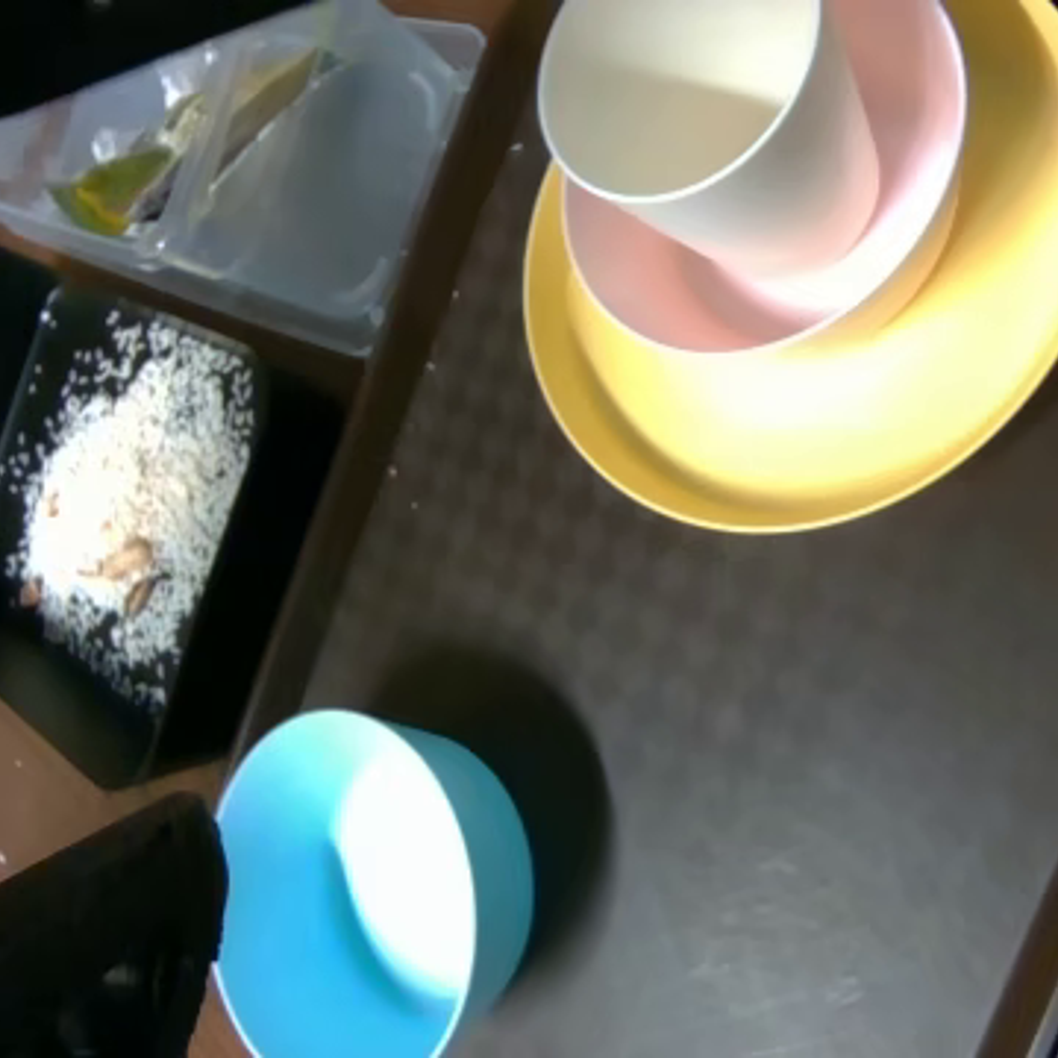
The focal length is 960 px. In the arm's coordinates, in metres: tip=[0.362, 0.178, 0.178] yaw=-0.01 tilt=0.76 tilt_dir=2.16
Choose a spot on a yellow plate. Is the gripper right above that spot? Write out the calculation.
Yellow plate: at (762, 442)
Spot straight below the gripper: (1001, 764)
Offset right in the image ≈ -0.066 m
Offset up in the image ≈ 0.095 m
Image right, in the arm's axes = (cos(yaw), sin(yaw)) = (cos(-0.01), sin(-0.01)) = (1.000, -0.010)
Image up, in the arm's axes = (-sin(yaw), cos(yaw)) = (0.010, 1.000)
Move = offset right · image right + offset up · image up = -0.066 · (1.000, -0.010) + 0.095 · (0.010, 1.000) = (-0.065, 0.096) m
Target = tip + move = (0.362, 0.178) + (-0.065, 0.096) = (0.297, 0.274) m
Distance to move = √((-0.065)² + 0.096²) = 0.116 m
Lined up (within 0.02 m)? 0.116 ≥ 0.02, so no
